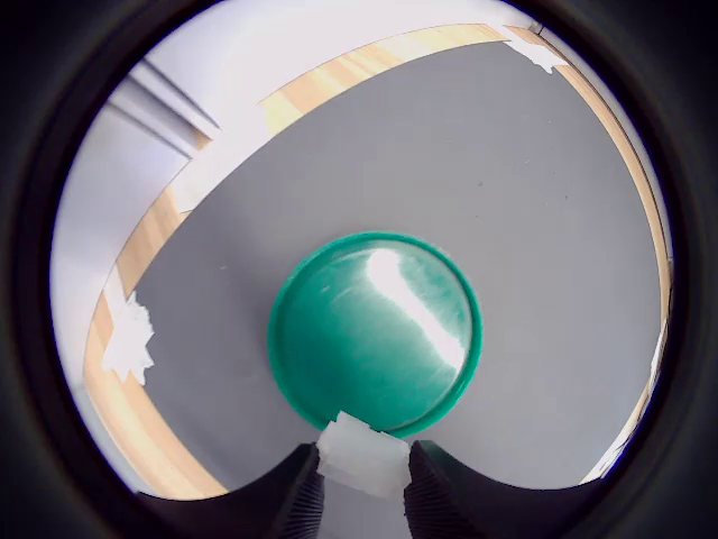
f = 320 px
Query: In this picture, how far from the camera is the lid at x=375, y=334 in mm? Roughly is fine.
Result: 122 mm
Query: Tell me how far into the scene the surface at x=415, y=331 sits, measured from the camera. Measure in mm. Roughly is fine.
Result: 121 mm
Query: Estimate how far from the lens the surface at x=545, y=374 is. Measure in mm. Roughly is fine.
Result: 122 mm
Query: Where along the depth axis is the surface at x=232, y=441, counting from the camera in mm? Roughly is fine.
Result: 126 mm
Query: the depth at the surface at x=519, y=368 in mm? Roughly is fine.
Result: 123 mm
